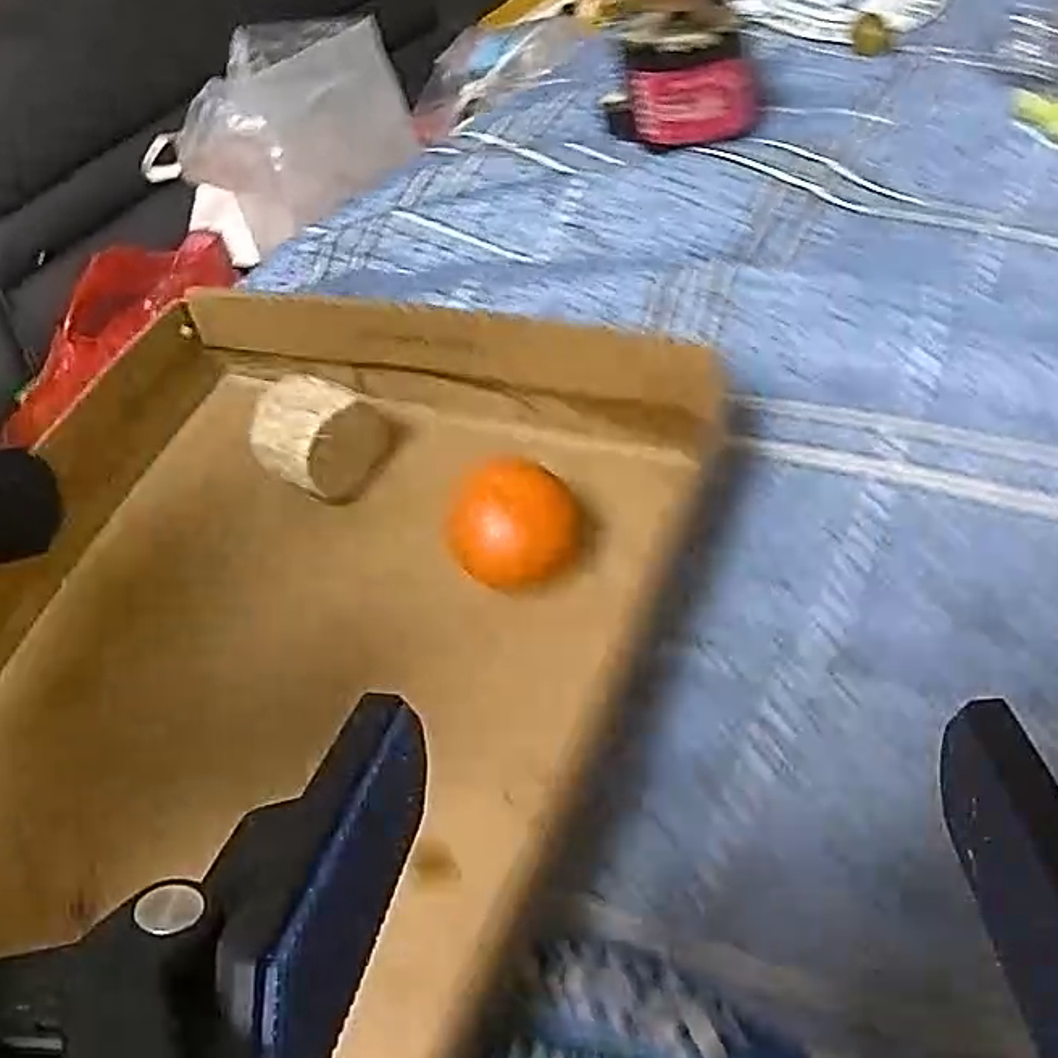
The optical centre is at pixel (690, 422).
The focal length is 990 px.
**Tell me the coordinates of the dark jar in the camera's frame of reference, where the axes are x right, y down, z forward, in inches.**
(0.2, -6.2, 15.4)

